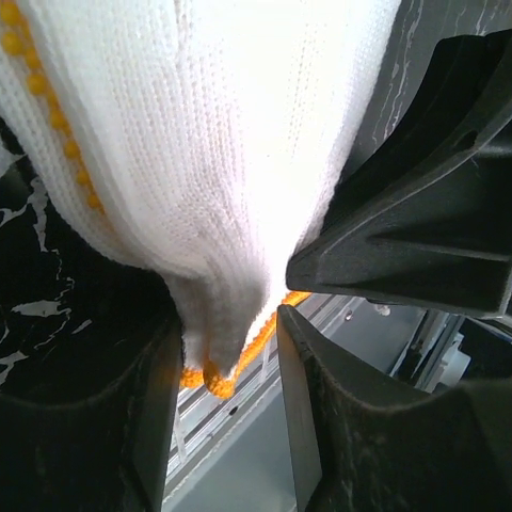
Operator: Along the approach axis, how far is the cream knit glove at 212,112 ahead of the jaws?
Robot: about 0.6 centimetres
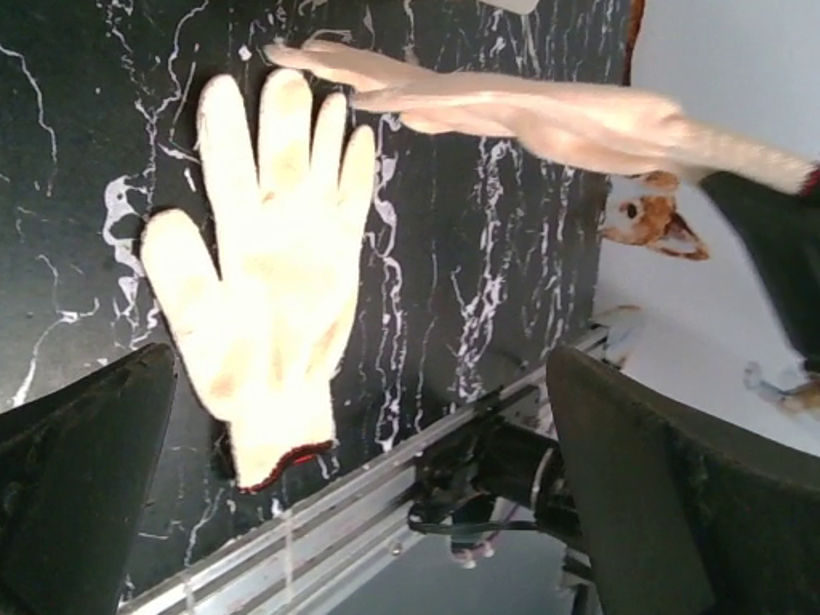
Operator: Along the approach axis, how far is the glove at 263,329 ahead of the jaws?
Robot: about 10.6 centimetres
